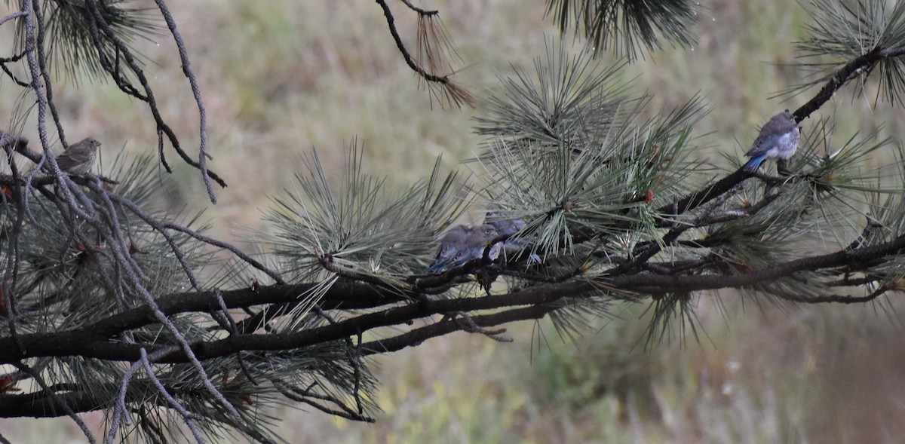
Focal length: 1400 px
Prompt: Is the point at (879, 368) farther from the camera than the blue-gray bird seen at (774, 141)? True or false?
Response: false

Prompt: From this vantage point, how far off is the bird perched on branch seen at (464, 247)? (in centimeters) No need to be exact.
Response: about 261 centimeters

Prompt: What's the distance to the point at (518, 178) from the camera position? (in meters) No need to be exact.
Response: about 2.50 meters

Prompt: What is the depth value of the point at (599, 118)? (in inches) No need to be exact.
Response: about 118 inches

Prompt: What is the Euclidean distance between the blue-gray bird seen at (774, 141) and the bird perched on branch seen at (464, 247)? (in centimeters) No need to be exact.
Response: about 61 centimeters

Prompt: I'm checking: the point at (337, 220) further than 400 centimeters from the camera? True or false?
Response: false

